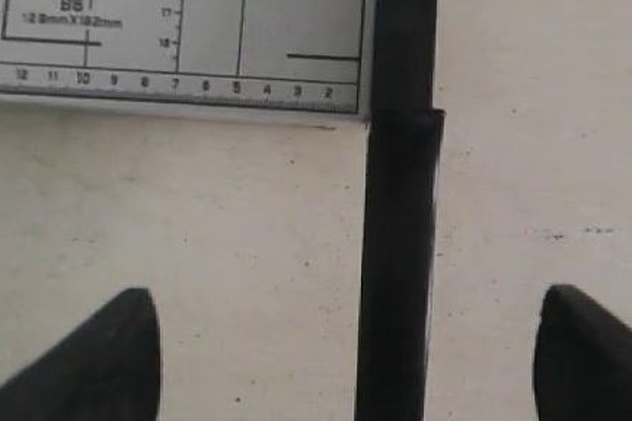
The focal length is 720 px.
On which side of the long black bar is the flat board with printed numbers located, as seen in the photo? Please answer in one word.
Left

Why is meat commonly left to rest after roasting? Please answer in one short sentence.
Resting helps the meat retain its juices when it is carved.

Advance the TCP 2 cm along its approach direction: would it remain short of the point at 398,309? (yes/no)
yes

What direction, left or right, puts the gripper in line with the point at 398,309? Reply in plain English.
It's right for the point at 398,309.

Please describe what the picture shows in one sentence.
The picture shows part of a pale flat board printed with a numbered scale and guide lines, together with a long black bar, on a light speckled surface, with dark gripper fingers in view.

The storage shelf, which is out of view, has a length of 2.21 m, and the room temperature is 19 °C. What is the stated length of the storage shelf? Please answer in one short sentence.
The storage shelf is 2.21 m long.

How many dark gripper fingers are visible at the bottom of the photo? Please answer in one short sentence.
Two dark gripper fingers are visible.

